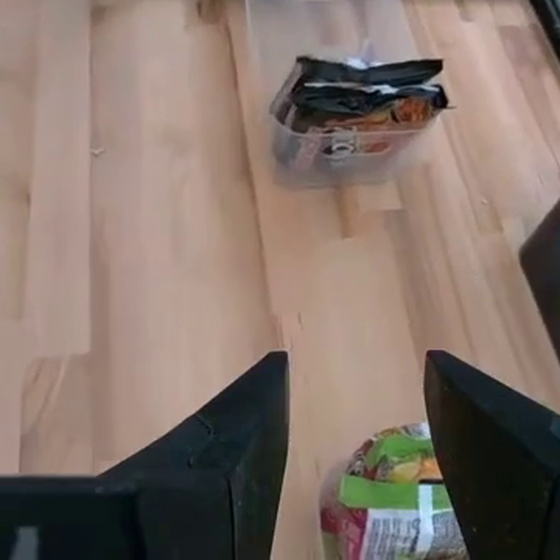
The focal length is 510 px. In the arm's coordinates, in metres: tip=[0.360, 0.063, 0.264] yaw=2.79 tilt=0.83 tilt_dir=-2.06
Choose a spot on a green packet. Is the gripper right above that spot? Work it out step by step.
Green packet: at (397, 498)
Where the gripper would land: (271, 481)
Offset right in the picture ≈ 0.054 m
Offset up in the picture ≈ -0.016 m
Picture right, in the arm's axes = (cos(yaw), sin(yaw)) = (cos(2.79), sin(2.79)) = (-0.939, 0.344)
Picture up, in the arm's axes = (-sin(yaw), cos(yaw)) = (-0.344, -0.939)
Move = offset right × picture right + offset up × picture up = 0.054 × (-0.939, 0.344) + (-0.016) × (-0.344, -0.939) = (-0.045, 0.034) m
Target = tip + move = (0.360, 0.063) + (-0.045, 0.034) = (0.315, 0.097) m
Distance to move = √((-0.045)² + 0.034²) = 0.056 m
Lined up (within 0.02 m)? 0.056 ≥ 0.02, so no
